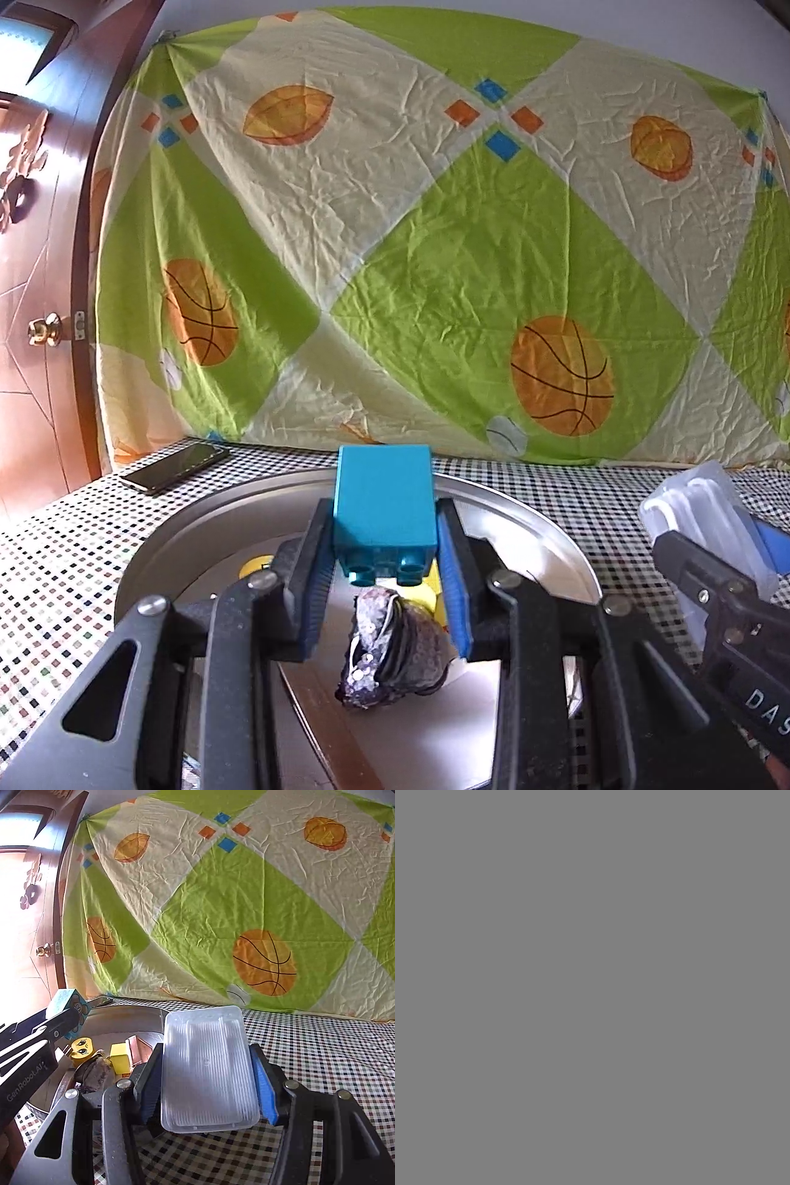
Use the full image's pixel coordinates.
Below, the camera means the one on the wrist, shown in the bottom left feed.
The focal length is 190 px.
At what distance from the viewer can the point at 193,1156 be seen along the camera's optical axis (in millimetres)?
121

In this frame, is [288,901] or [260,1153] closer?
[260,1153]

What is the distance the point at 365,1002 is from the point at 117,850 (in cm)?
86.2

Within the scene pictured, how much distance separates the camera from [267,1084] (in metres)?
0.074

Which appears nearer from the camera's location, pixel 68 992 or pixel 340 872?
pixel 68 992

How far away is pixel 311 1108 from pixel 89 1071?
205 millimetres

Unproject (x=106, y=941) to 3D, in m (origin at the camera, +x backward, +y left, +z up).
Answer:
(-0.551, 0.302, 0.155)

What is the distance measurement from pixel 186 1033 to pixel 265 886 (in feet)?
1.294

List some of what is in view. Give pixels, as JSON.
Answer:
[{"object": "slick clear plastic box", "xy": [208, 1069]}]

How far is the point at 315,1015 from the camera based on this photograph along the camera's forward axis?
0.408 m

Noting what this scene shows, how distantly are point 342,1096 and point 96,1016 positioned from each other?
0.384m

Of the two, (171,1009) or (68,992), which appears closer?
(68,992)

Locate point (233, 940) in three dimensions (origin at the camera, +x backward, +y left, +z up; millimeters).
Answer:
(-424, -84, 112)

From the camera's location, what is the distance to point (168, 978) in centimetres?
53.1

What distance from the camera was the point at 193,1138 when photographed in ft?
0.466

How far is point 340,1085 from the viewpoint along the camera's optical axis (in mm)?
181

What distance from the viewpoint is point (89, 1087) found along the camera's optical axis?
159 mm

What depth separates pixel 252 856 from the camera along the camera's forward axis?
35.3 cm
